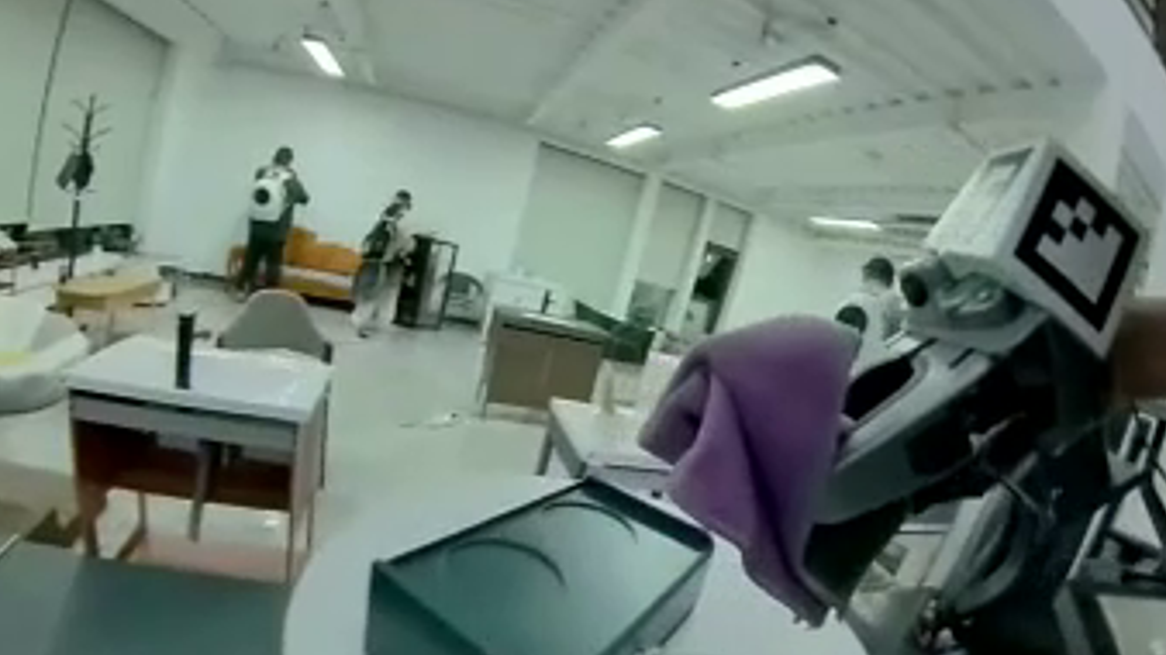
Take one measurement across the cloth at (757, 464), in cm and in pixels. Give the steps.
True size ≈ 7.9 cm
Opposite edges: (648, 453), (830, 472)
Apparent size = √((830 − 648)² + (472 − 453)²) = 183 px
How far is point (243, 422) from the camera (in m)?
1.044
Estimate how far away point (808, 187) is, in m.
4.930
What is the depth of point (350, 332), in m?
4.593
